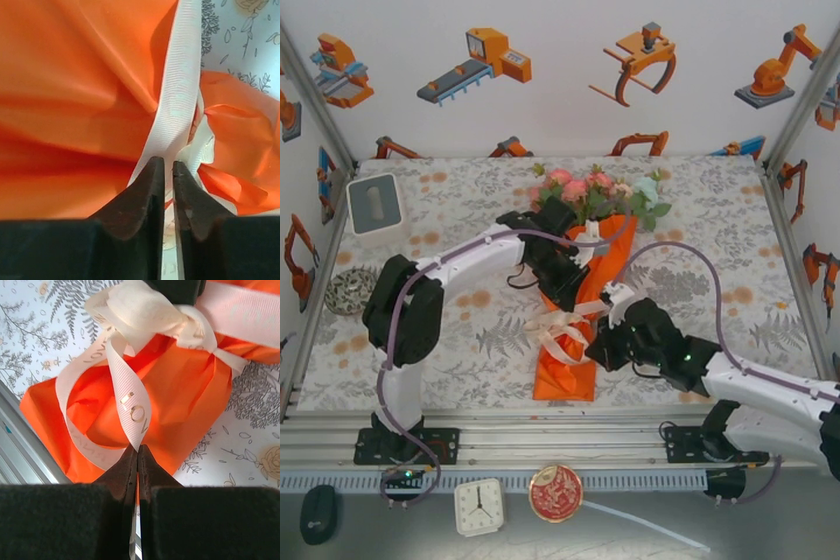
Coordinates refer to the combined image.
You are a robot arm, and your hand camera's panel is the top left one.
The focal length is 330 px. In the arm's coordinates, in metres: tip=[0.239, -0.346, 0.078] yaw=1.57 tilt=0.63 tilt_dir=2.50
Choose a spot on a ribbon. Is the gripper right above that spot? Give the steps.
Ribbon: pixel (181, 75)
Where the gripper would land: (164, 161)
Gap right in the picture ≈ 0.009 m
Gap up in the picture ≈ 0.040 m
Picture right, in the arm's axes = (cos(yaw), sin(yaw)) = (cos(1.57), sin(1.57)) = (0.001, 1.000)
Picture up, in the arm's axes = (-sin(yaw), cos(yaw)) = (-1.000, 0.001)
Move = gap right · picture right + gap up · picture up = 0.009 · (0.001, 1.000) + 0.040 · (-1.000, 0.001) = (-0.040, 0.009) m
New position = tip + move = (0.239, -0.346) + (-0.040, 0.009) = (0.199, -0.337) m
Length of the move = √((-0.040)² + 0.009²) = 0.041 m
Lined up (within 0.02 m)? 0.041 ≥ 0.02, so no
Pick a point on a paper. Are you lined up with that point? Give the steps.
Paper: pixel (28, 50)
Where the gripper would land: (164, 161)
Gap right in the picture ≈ -0.052 m
Gap up in the picture ≈ 0.049 m
Picture right, in the arm's axes = (cos(yaw), sin(yaw)) = (cos(1.57), sin(1.57)) = (0.001, 1.000)
Picture up, in the arm's axes = (-sin(yaw), cos(yaw)) = (-1.000, 0.001)
Move = gap right · picture right + gap up · picture up = -0.052 · (0.001, 1.000) + 0.049 · (-1.000, 0.001) = (-0.049, -0.052) m
New position = tip + move = (0.239, -0.346) + (-0.049, -0.052) = (0.190, -0.398) m
Length of the move = √((-0.049)² + (-0.052)²) = 0.071 m
Lined up (within 0.02 m)? 0.071 ≥ 0.02, so no
